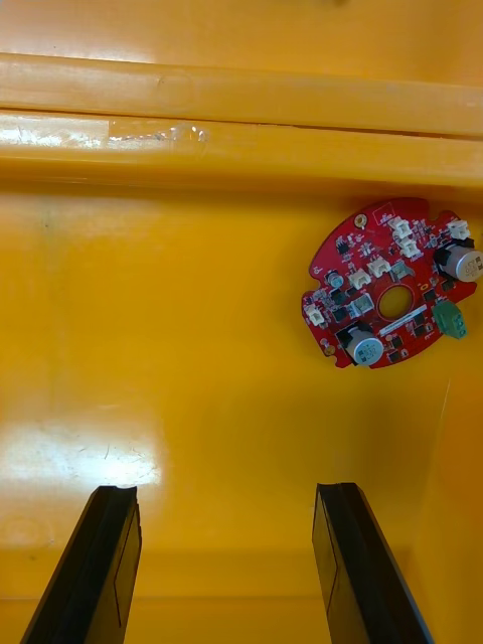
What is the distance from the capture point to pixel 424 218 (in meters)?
0.189

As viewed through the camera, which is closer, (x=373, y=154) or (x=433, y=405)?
(x=373, y=154)

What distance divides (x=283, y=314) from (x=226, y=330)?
1.24 inches

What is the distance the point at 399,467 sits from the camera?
0.244 metres

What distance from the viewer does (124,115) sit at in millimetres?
126

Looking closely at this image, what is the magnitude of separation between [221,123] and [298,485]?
8.24 inches

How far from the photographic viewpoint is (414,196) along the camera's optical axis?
181 mm

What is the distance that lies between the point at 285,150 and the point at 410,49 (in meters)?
0.105

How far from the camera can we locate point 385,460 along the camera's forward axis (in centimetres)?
24.2

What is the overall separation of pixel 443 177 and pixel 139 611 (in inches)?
12.05

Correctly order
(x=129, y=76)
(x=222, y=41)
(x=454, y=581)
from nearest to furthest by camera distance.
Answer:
(x=129, y=76) < (x=222, y=41) < (x=454, y=581)

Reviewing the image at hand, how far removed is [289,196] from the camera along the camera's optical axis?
7.70 inches

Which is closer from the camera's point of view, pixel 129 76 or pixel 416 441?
pixel 129 76

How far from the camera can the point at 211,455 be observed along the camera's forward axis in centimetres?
23.4

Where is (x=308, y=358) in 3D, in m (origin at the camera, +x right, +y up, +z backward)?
(0.042, -0.026, -0.220)

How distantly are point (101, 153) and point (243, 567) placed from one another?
260mm

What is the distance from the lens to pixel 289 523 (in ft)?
0.824

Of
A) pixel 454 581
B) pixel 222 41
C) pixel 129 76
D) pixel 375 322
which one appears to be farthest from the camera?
pixel 454 581

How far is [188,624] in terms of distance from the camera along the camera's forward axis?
25.5 centimetres

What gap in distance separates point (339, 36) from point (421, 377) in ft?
0.593

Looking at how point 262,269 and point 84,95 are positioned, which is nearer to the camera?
point 84,95

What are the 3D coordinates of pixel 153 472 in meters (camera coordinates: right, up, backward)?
(-0.047, -0.096, -0.236)

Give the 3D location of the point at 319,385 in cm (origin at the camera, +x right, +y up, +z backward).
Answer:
(5.0, -4.2, -22.5)
